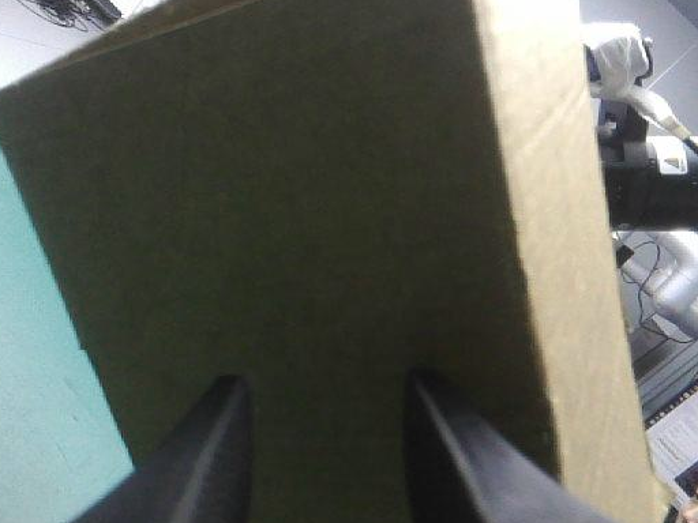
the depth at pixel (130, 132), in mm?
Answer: 127
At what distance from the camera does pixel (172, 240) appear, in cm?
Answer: 13.2
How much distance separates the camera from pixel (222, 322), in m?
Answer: 0.135
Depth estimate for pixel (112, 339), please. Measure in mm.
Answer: 149
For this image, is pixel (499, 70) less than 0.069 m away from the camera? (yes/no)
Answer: no
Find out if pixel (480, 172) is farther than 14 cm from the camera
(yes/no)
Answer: no
